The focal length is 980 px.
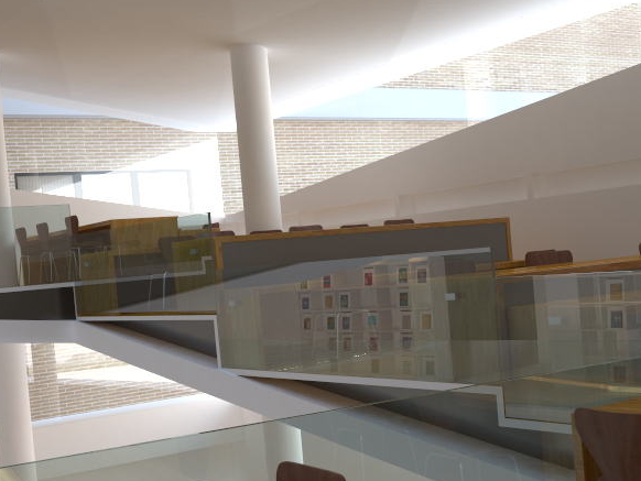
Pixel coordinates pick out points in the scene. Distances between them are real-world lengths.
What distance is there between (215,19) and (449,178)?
3.16m

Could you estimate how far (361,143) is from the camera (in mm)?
12701

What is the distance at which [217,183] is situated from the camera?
1588cm

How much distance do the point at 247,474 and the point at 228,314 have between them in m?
4.07

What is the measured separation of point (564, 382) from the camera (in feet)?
13.6

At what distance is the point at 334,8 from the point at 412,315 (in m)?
4.78

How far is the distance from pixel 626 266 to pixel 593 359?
129cm

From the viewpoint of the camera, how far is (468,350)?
5531mm

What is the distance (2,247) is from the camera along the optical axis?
921cm

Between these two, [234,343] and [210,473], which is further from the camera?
[234,343]

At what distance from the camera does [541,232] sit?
396 inches

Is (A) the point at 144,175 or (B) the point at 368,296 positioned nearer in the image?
(B) the point at 368,296

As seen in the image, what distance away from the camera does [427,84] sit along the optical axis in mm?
11570

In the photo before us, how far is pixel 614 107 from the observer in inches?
364

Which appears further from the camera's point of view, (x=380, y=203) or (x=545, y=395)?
(x=380, y=203)

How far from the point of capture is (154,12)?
1007cm

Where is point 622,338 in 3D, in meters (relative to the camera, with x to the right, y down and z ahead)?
(1.46, 0.48, 4.73)

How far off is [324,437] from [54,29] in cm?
835

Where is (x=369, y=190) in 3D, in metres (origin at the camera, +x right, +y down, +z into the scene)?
(0.62, -0.62, 12.43)

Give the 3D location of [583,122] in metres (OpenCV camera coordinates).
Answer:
(2.54, -1.13, 9.55)

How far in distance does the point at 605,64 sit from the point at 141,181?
7935 millimetres

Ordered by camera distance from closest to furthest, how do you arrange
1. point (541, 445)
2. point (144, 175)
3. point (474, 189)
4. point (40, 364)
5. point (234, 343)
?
point (541, 445), point (234, 343), point (474, 189), point (40, 364), point (144, 175)

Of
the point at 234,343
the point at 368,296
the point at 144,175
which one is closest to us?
the point at 368,296
